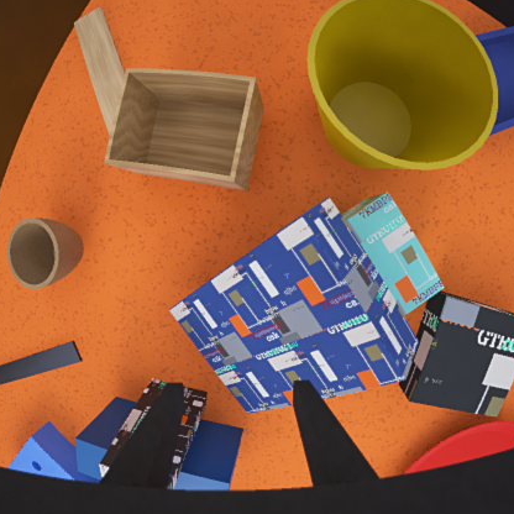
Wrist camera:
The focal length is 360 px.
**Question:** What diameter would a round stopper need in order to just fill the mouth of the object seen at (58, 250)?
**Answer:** 4.1 cm

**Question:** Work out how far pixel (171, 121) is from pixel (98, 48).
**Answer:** 9.1 cm

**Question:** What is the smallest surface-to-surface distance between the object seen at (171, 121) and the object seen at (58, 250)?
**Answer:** 5.7 cm

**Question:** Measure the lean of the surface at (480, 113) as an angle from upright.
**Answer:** 9 deg

